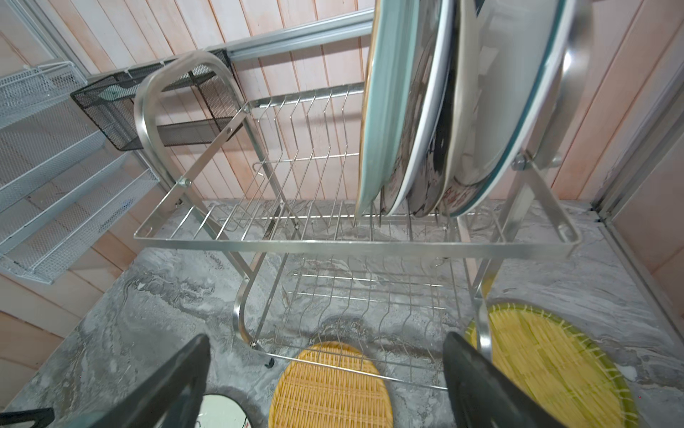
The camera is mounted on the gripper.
fingertip line-up move for the pale teal plate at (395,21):
Right: 37 mm, up: 113 mm
the dish rack at (359,281) side relative to gripper (left/right):
Right
measured depth of the dish rack at (359,281):
489 mm
